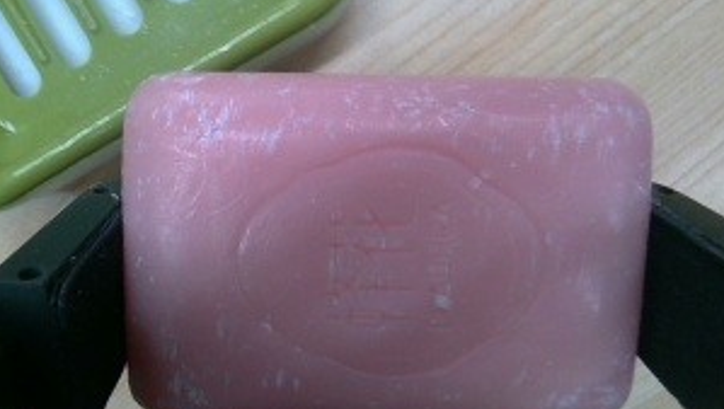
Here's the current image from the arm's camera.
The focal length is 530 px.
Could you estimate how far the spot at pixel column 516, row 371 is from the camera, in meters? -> 0.076
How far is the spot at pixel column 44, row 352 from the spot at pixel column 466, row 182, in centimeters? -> 5.8
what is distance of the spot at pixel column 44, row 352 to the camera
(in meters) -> 0.062
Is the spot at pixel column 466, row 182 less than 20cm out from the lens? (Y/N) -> Y
